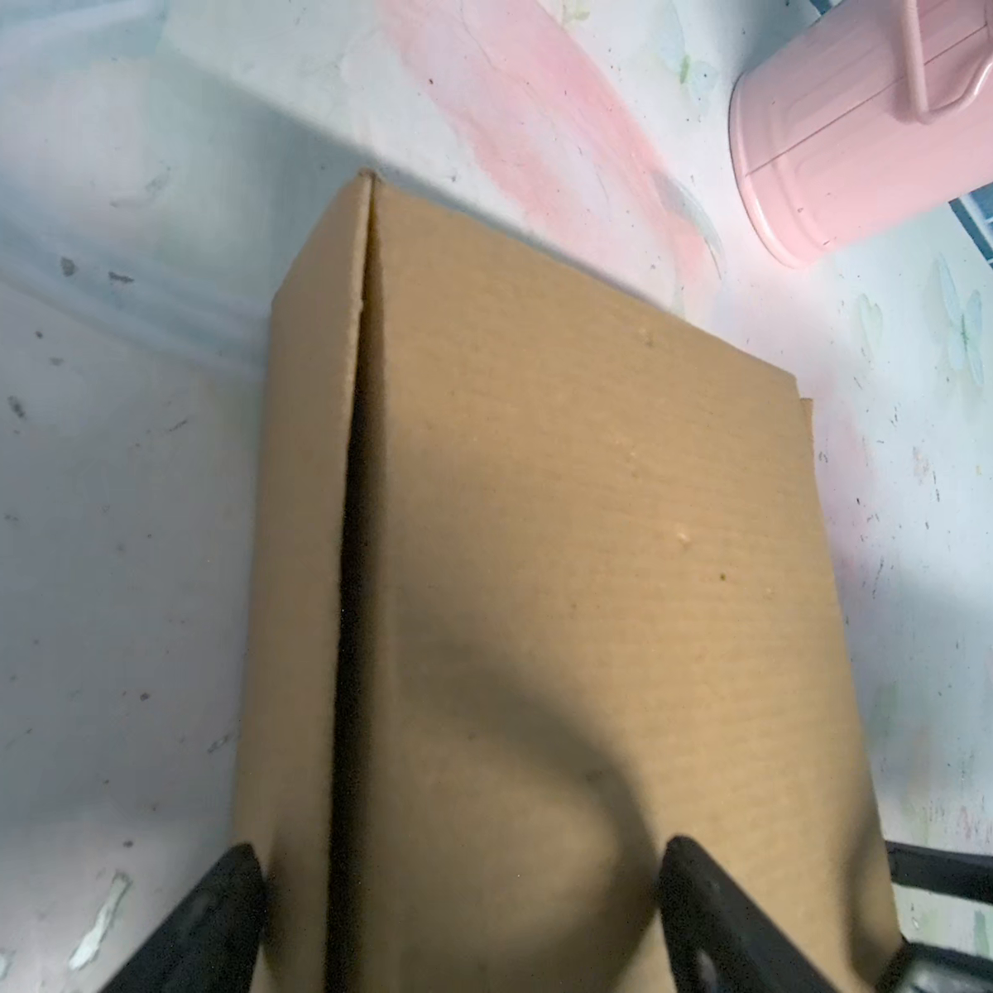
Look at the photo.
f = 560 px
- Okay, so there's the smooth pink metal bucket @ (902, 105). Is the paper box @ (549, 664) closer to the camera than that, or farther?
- Closer.
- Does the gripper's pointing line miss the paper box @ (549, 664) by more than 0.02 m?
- Yep.
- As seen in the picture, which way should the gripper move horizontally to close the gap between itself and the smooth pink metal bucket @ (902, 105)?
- Right.
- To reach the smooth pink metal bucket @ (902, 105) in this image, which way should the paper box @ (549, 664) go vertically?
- Up.
